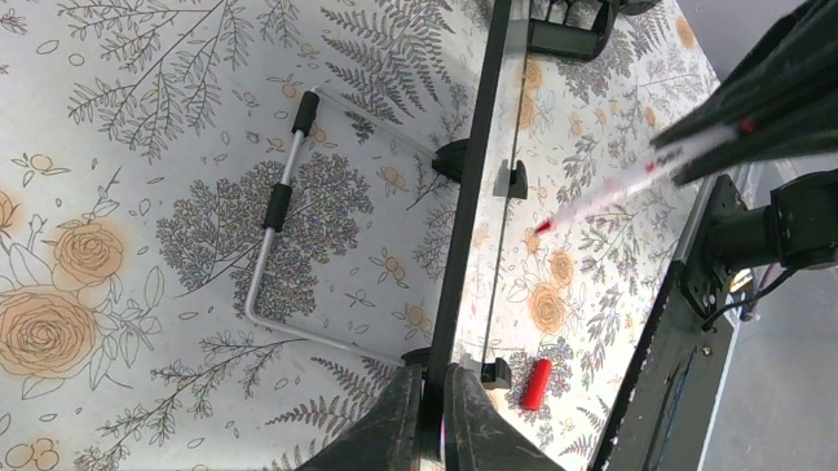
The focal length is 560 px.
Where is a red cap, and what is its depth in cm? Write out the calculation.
Pixel: (542, 370)
Endpoints: (528, 410), (547, 360)
Size in pixels = sqrt((547 - 528)^2 + (410 - 360)^2) = 53 px
Real size: about 4.1 cm
Distance = focal length * real size / size in pixels = 560 * 4.1 / 53 = 43.3 cm
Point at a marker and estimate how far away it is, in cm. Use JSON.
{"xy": [683, 153], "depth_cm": 20.0}
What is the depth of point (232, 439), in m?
0.28
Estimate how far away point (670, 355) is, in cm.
54.3
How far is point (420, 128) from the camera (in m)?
0.39
